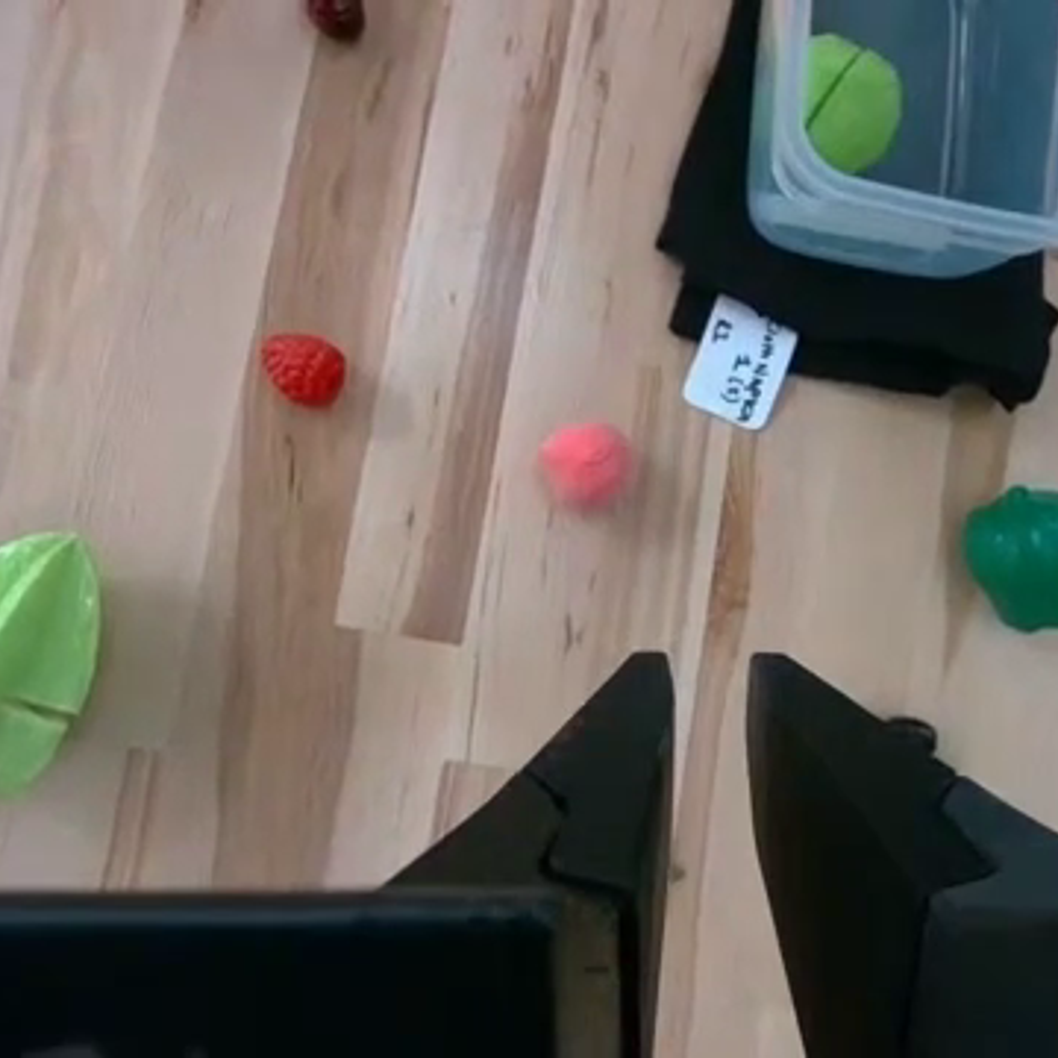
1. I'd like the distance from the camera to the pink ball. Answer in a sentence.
From the viewpoint of this photo, the pink ball is 0.329 meters away.
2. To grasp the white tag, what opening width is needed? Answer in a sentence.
The white tag is approximately 0.036 meters in width.
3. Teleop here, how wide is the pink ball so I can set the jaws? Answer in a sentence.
In reality, the pink ball is 0.031 meters wide.
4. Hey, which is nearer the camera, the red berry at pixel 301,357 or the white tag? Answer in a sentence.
Between the red berry at pixel 301,357 and the white tag, the one closer to the camera is the red berry.
